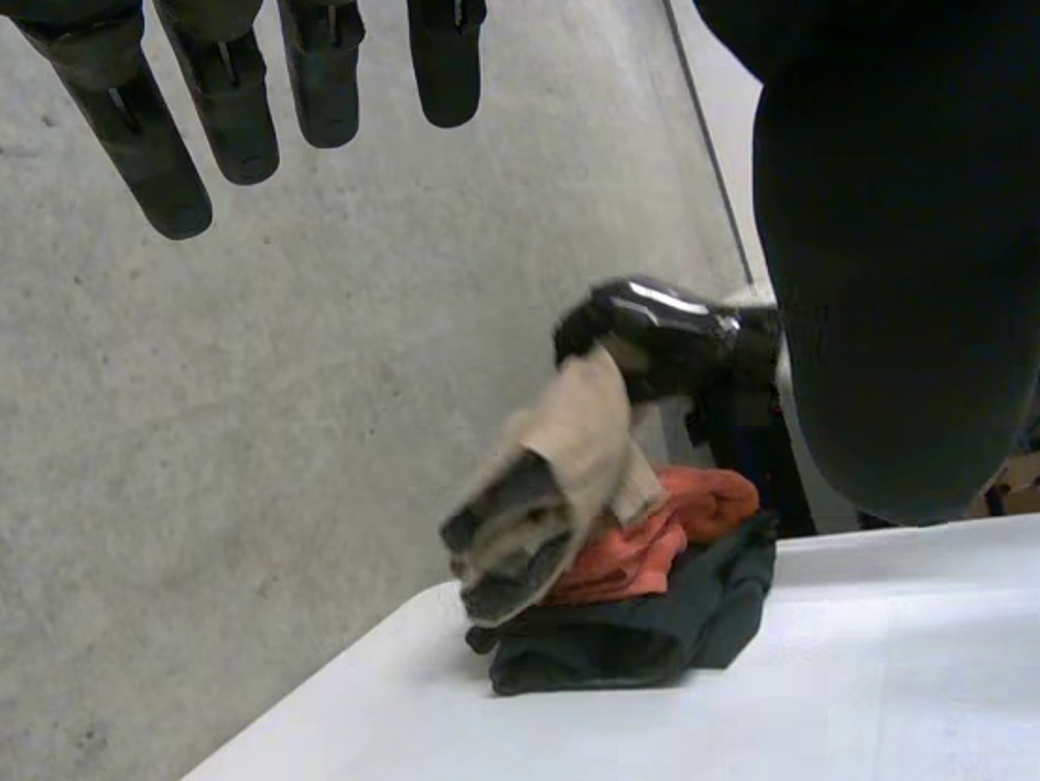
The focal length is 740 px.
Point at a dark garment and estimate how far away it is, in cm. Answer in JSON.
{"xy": [641, 641], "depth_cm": 52.2}
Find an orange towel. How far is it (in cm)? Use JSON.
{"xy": [712, 500], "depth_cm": 61.7}
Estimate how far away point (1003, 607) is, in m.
0.473
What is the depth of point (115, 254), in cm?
69.6
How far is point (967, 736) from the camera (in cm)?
37.5
